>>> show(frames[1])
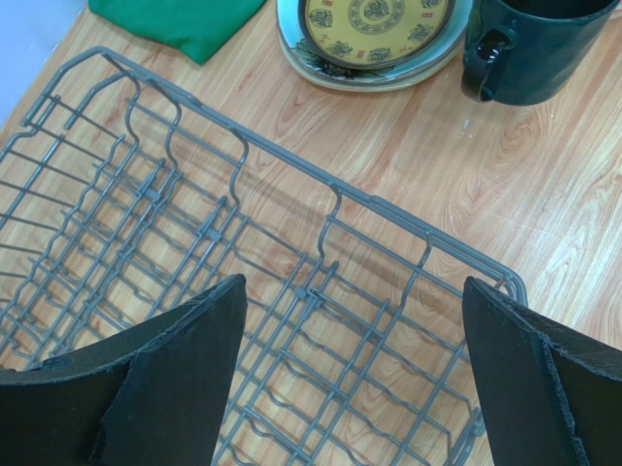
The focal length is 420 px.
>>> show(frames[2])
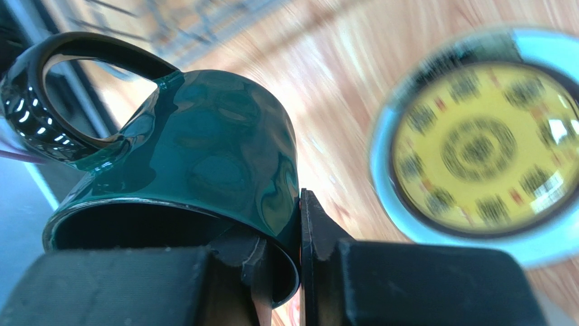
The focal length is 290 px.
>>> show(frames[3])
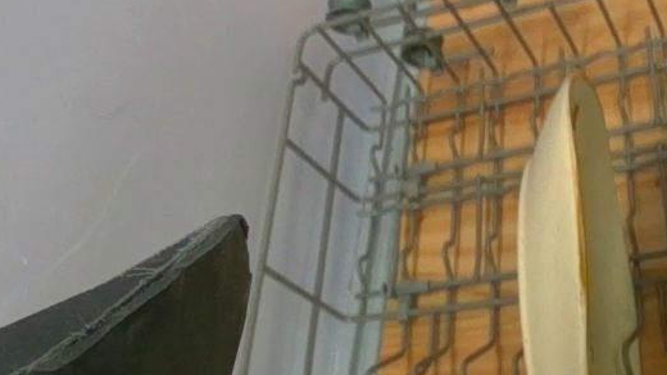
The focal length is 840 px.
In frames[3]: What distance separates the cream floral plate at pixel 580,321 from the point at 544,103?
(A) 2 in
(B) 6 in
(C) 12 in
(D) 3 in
C
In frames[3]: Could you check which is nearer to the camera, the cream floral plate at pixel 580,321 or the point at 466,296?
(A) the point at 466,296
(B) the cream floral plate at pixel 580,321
B
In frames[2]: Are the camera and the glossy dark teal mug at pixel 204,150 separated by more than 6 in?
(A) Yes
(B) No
B
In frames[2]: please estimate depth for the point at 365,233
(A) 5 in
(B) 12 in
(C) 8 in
B
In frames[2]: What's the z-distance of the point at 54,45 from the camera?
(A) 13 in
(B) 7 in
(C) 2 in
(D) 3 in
D
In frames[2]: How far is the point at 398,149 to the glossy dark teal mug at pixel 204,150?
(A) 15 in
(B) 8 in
B
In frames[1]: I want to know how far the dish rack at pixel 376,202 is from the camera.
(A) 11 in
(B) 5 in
A
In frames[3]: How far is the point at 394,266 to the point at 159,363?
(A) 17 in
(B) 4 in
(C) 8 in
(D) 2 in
A
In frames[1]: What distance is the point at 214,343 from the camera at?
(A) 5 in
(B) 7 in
A
